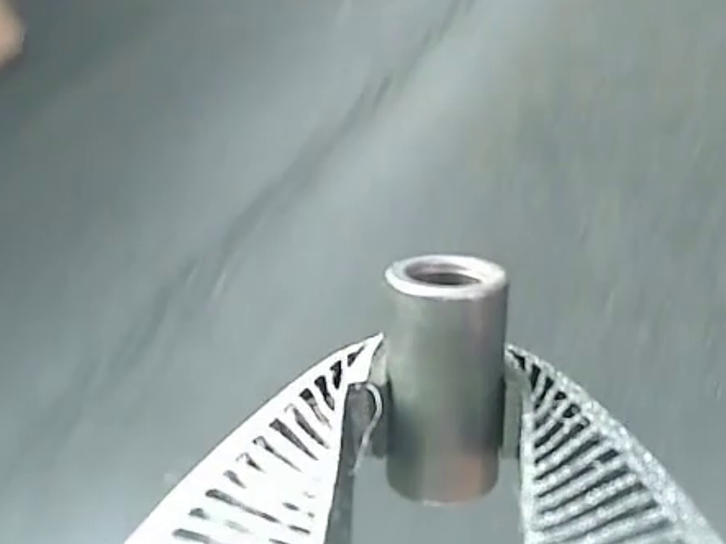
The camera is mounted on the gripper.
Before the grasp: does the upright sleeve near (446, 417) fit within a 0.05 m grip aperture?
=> Yes
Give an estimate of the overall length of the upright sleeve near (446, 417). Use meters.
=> 0.041
